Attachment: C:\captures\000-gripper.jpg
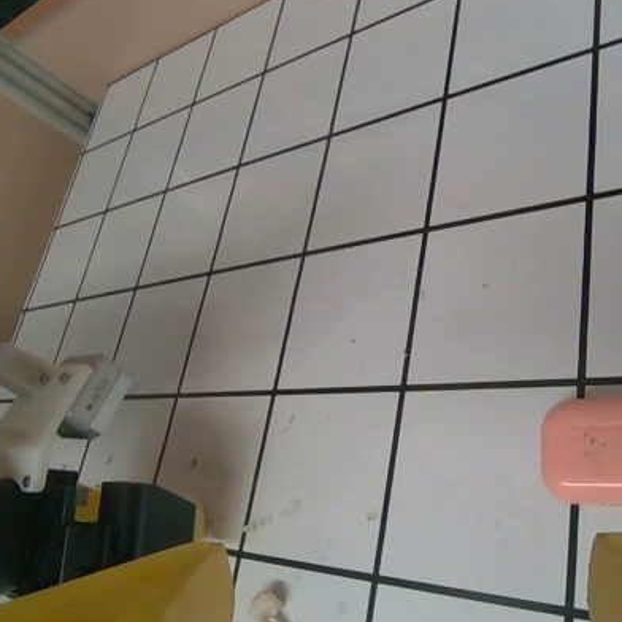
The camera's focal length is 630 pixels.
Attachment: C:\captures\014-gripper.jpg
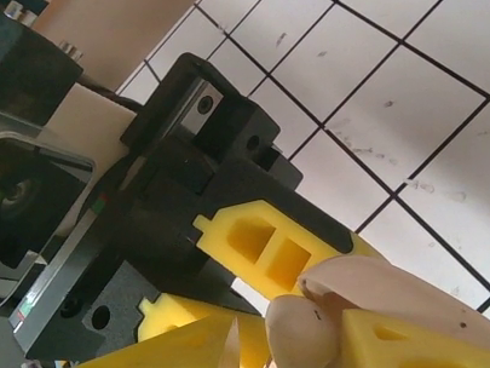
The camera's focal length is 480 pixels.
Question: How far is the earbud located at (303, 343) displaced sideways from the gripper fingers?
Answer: I'd say 0.1 inches right.

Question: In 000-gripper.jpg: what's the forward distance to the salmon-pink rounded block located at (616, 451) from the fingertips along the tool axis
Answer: I'd say 5.4 inches.

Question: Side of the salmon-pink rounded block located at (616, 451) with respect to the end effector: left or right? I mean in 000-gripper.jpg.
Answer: That's right.

